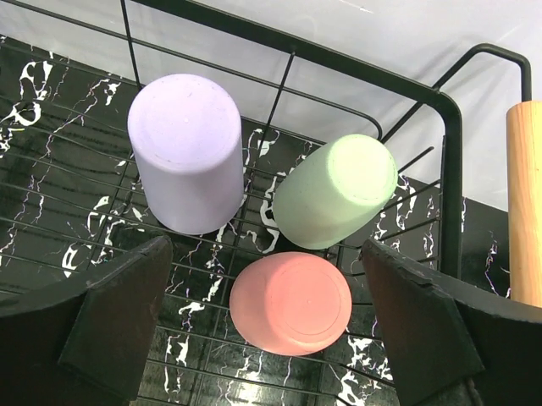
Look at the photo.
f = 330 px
**Placing cropped thumbnails of the lilac cup and the wooden handle side by side in their original left-to-right order, which would be at the right end, the lilac cup or the wooden handle?**
The wooden handle

**If the wooden handle is struck on the side facing toward the lilac cup, which way does it get knocked from the camera's view, left or right?**
Right

